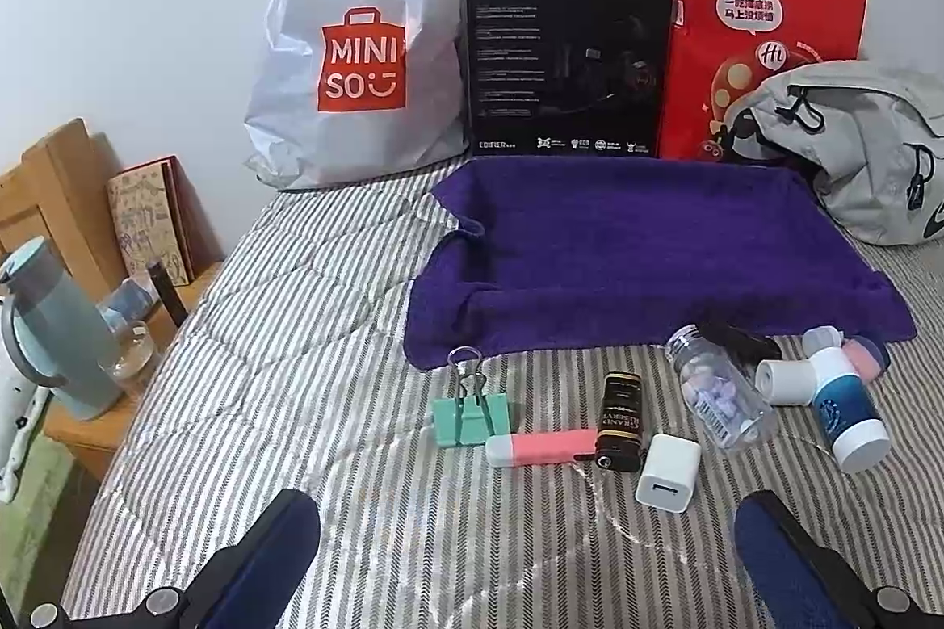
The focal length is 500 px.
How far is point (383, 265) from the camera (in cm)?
39.2
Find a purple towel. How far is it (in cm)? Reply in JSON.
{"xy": [649, 251], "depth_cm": 39.2}
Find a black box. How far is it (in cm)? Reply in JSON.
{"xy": [568, 58], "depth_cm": 44.8}
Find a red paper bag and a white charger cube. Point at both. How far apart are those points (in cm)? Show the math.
Red paper bag: at (763, 32), depth ≈ 39.2 cm
White charger cube: at (667, 471), depth ≈ 22.8 cm
Offset across the image ≈ 42.5 cm
Depth offset = 39.2 − 22.8 = 16.4 cm
Distance = √(offset across the image² + depth offset²) = √(42.5² + 16.4²) = 45.6 cm
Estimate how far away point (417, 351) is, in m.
0.30
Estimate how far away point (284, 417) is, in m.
0.28
